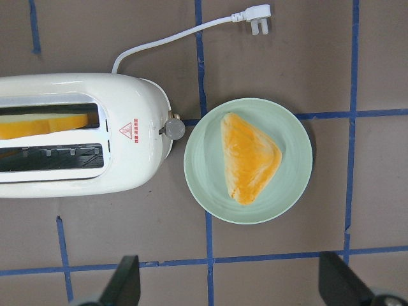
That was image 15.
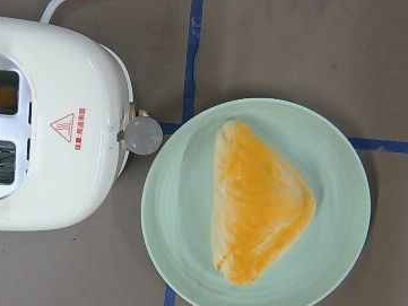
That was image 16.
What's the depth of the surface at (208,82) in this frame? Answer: 470 mm.
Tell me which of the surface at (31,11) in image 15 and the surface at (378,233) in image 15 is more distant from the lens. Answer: The surface at (378,233) in image 15.
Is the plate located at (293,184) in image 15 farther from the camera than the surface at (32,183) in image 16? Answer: Yes.
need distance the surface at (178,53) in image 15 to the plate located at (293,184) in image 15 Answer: 276 mm.
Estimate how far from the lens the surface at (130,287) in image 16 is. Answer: 486 mm.
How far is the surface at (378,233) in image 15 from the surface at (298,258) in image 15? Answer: 148 mm.
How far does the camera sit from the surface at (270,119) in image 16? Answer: 466 mm.
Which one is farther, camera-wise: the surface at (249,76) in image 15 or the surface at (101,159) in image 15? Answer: The surface at (249,76) in image 15.
